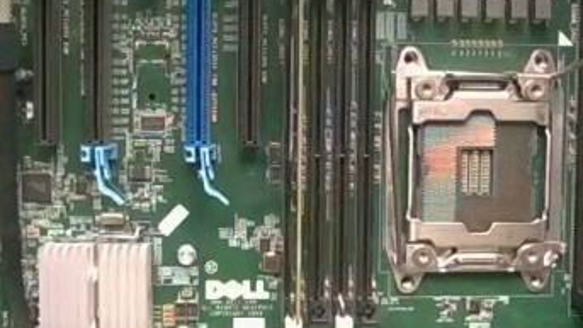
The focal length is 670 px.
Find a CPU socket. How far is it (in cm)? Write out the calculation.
Position in the image: (473, 165)
Edge pixels: (474, 73), (474, 272)
Apparent size = 272 - 73 = 199 px
Real size ~ 8.4 cm
Depth = focal length * real size / apparent size = 670 * 8.4 / 199 = 28.3 cm
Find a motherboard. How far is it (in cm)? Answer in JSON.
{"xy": [306, 123], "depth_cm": 28.0}
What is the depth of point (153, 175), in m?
0.28
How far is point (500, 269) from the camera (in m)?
0.28
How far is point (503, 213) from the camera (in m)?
0.28
